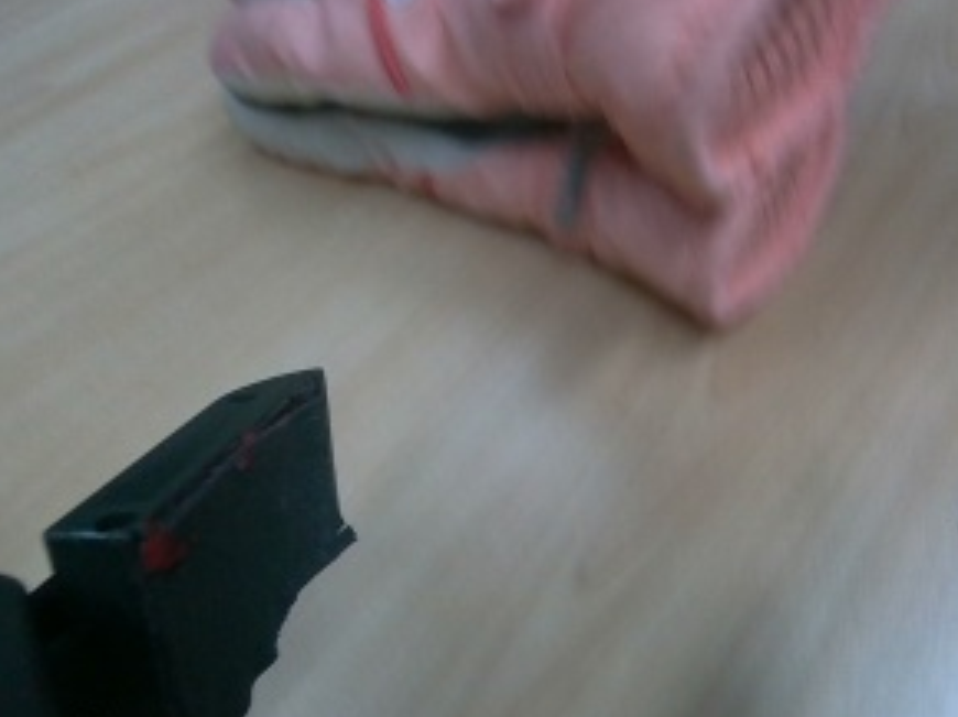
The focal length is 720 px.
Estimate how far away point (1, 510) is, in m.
0.169
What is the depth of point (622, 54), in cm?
15.0
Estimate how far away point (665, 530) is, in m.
0.160
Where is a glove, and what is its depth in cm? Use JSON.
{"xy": [612, 113], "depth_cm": 16.1}
